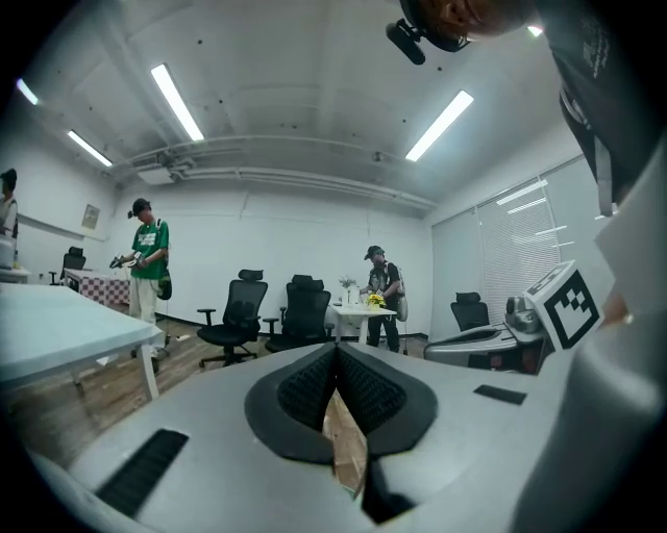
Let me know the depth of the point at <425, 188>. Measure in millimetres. about 2929 millimetres
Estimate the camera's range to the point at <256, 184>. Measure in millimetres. about 2677 millimetres
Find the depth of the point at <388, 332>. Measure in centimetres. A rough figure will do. about 209 centimetres
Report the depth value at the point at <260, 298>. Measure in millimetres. about 1700 millimetres
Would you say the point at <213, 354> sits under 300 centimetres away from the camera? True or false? true
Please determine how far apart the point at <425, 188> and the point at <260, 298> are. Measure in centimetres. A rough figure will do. about 371 centimetres
